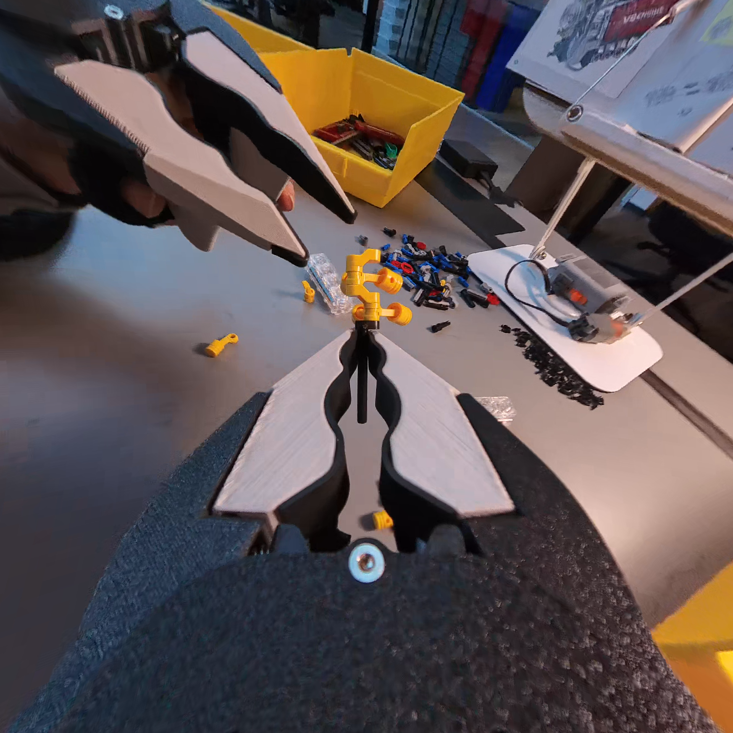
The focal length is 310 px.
Q: I'd like the distance from the camera to the spot at pixel (382, 115).
A: 57.2 centimeters
Q: Which one is closer up, the spot at pixel (724, 614) or the spot at pixel (483, 265)?
A: the spot at pixel (724, 614)
Q: Is it the spot at pixel (655, 377) or the spot at pixel (454, 209) that's farther from the camera?
A: the spot at pixel (454, 209)
Q: What's the depth to the spot at pixel (356, 33)?
A: 402.8 centimeters
Q: What is the depth value of the spot at pixel (514, 35)?
A: 352.8 centimeters
Q: What distance is there between the spot at pixel (724, 614) and the spot at pixel (454, 209)?
A: 49.8 centimeters
